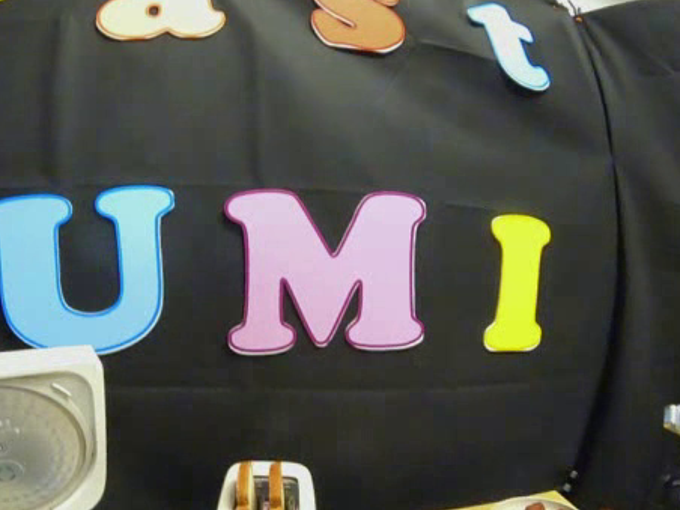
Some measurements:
Question: the point at (310, 396) further than 10 in from cam
Answer yes or no.
Answer: yes

Question: When you look at this picture and think about how far things are from the camera, which would you say is nearer, the point at (319, 113) or the point at (273, 473)?
Answer: the point at (273, 473)

Question: what is distance of the point at (298, 77) to the camera
Answer in inches.
Answer: 32.2 in

